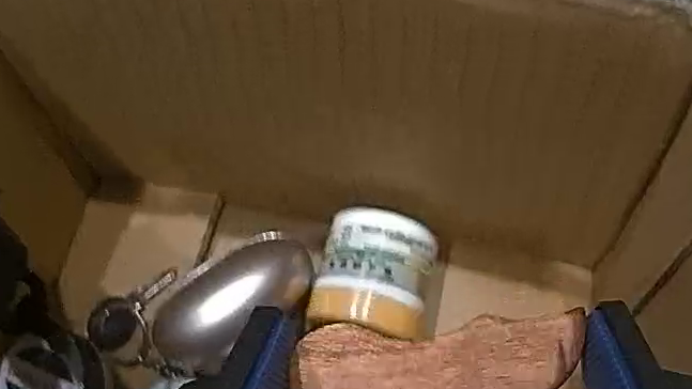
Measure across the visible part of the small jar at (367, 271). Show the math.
True size ~ 4.0 cm
Edges: (315, 263), (432, 281)
Size in the image = sqrt((432 - 315)**2 + (281 - 263)**2) = 118 px
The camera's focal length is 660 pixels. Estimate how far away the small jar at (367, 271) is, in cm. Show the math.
Depth = focal length * true size / size in the image = 660 * 4.0 / 118 = 22.4 cm
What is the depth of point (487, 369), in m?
0.108
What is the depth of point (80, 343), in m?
0.212
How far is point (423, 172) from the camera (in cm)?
21.1
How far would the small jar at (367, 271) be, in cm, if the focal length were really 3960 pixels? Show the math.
Depth = focal length * true size / size in the image = 3960 * 4.0 / 118 = 134.2 cm
